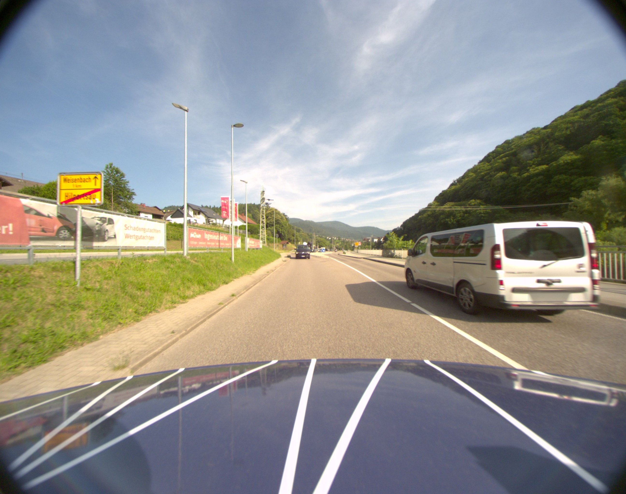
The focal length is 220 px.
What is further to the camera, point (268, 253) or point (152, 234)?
point (268, 253)

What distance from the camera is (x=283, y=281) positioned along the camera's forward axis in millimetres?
10929

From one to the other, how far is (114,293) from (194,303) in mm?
1947

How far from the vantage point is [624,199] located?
163 feet

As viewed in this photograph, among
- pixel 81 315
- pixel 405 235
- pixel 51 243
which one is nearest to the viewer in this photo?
pixel 81 315

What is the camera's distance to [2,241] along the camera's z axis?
3.73 m

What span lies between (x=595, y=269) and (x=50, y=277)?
8.83 metres

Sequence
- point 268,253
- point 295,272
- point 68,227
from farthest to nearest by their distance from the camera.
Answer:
point 268,253 → point 295,272 → point 68,227

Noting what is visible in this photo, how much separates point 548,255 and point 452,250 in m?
2.19

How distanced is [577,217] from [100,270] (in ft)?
311

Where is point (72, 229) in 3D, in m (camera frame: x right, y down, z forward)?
(-5.34, -0.43, 4.85)

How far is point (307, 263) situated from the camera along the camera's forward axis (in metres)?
21.8

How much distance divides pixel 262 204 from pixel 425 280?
43794mm

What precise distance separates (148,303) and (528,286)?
755 centimetres

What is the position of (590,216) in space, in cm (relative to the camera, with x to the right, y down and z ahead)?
(6960, -820, 5531)

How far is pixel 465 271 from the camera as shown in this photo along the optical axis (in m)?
4.78

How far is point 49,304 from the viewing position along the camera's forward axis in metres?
3.77

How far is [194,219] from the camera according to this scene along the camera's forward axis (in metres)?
76.5

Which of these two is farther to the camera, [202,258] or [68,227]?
[202,258]

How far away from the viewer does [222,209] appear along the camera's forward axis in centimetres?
3238

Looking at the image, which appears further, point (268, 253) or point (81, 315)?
point (268, 253)

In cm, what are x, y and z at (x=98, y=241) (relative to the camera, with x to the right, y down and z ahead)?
(-536, -21, 545)

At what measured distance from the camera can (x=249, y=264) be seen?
583 inches
